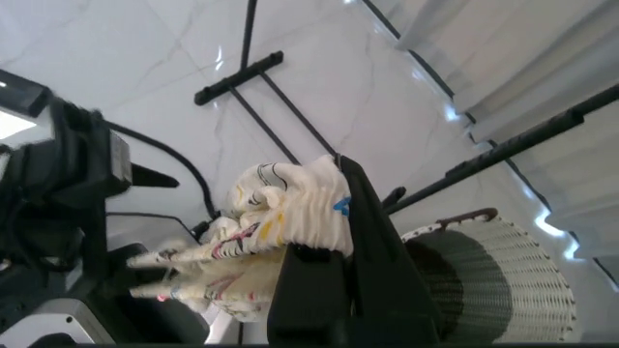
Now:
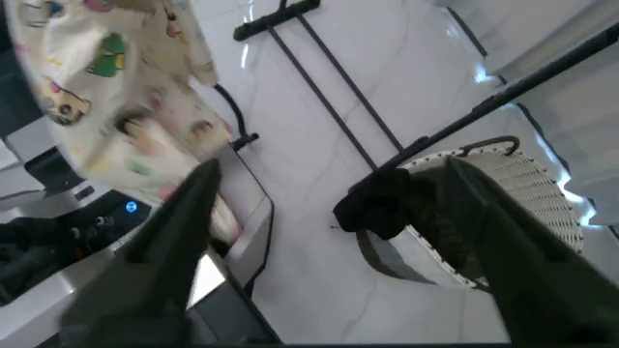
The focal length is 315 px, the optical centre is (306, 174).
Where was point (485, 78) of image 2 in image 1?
[454, 117]
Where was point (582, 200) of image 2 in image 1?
[564, 234]
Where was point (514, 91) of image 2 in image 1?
[485, 162]
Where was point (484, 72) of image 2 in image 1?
[453, 112]
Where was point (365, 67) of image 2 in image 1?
[333, 119]
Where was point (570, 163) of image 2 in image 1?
[547, 198]
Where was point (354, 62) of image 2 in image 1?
[322, 115]
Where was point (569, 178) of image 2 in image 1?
[548, 212]
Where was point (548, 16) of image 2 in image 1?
[508, 60]
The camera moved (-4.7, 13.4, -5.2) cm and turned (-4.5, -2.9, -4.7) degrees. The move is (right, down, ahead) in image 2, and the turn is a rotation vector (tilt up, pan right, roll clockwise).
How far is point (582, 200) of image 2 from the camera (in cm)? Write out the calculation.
In image 1: (564, 234)
Lens distortion: small
With the camera's turn undone = (564, 234) rotated by (4.5, 2.9, 4.7) degrees = (583, 233)
Parallax in y = 233 - 200 = 33 px
Pixels from centre = 233 - 174 = 59 px
Depth = (focal length · move down - pixels from centre · move ahead) / parallax = (315 · 13.4 - 59 · (-5.2)) / 33 = (4221 - (-306.8)) / 33 = 4527.8 / 33 = 137.2 cm
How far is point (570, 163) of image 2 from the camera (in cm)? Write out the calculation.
In image 1: (547, 198)
Lens distortion: small
With the camera's turn undone = (547, 198) rotated by (4.5, 2.9, 4.7) degrees = (570, 195)
Parallax in y = 195 - 163 = 32 px
Pixels from centre = 195 - 174 = 21 px
Depth = (focal length · move down - pixels from centre · move ahead) / parallax = (315 · 13.4 - 21 · (-5.2)) / 32 = (4221 - (-109.2)) / 32 = 4330.2 / 32 = 135.3 cm
